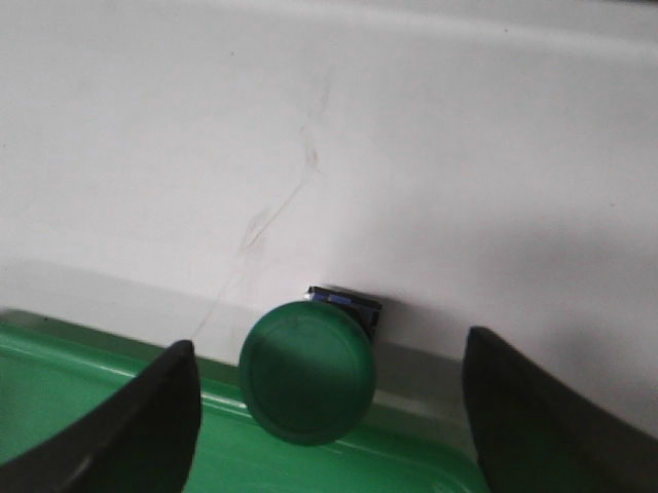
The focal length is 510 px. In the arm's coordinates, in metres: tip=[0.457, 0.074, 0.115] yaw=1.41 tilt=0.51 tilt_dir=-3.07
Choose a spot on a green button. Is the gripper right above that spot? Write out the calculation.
Green button: at (306, 365)
Spot straight below the gripper: (348, 362)
Offset right in the image: about -0.011 m
Offset up in the image: about 0.000 m
Image right, in the arm's axes = (cos(yaw), sin(yaw)) = (cos(1.41), sin(1.41)) = (0.160, 0.987)
Image up, in the arm's axes = (-sin(yaw), cos(yaw)) = (-0.987, 0.160)
Move = offset right * image right + offset up * image up = -0.011 * (0.160, 0.987) + 0.000 * (-0.987, 0.160) = (-0.002, -0.011) m
Target = tip + move = (0.457, 0.074) + (-0.002, -0.011) = (0.455, 0.063) m
Length of the move = sqrt((-0.002)^2 + (-0.011)^2) = 0.011 m
Lined up (within 0.02 m)? 0.011 < 0.02, so yes
